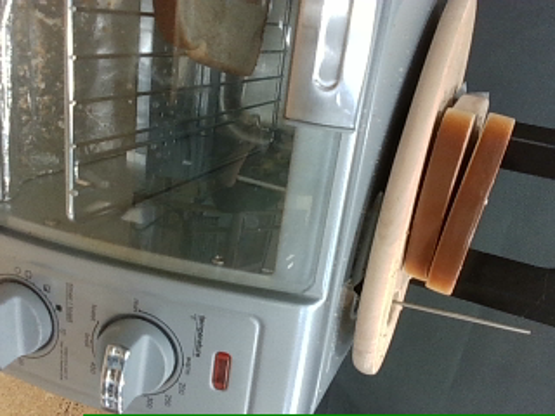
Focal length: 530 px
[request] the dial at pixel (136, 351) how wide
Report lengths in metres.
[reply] 0.031
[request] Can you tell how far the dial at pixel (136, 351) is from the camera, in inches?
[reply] 8.6
